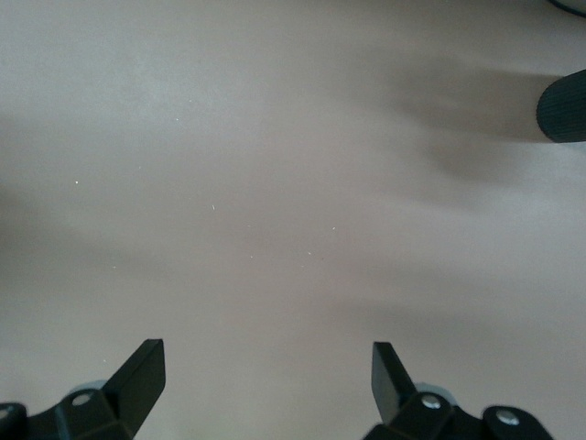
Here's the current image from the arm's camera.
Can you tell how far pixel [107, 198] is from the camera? 0.561 m
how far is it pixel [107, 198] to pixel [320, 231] 0.343 m
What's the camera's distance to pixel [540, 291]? 0.565 m
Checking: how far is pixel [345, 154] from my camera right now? 0.540 m
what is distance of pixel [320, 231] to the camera 0.560 m
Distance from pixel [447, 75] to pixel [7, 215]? 0.723 m
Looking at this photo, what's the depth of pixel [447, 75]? 0.517 m
